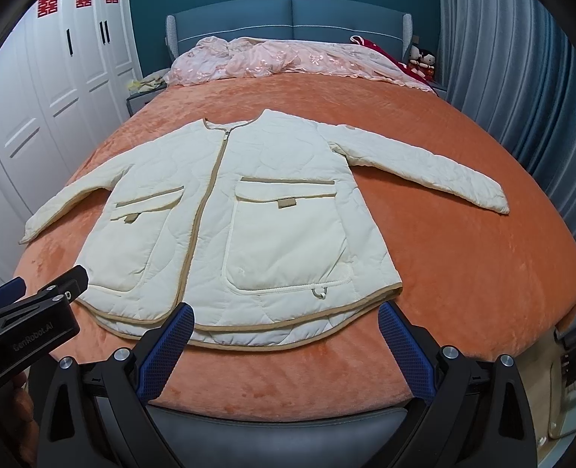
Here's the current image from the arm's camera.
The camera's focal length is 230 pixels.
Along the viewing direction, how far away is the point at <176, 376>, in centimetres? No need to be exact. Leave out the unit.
21

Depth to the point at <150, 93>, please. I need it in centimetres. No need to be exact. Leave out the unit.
137

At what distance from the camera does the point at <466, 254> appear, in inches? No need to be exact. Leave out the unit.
12

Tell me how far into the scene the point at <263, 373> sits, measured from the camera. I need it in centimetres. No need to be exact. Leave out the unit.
22

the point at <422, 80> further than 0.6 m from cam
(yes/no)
Yes.

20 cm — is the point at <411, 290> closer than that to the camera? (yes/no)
No.

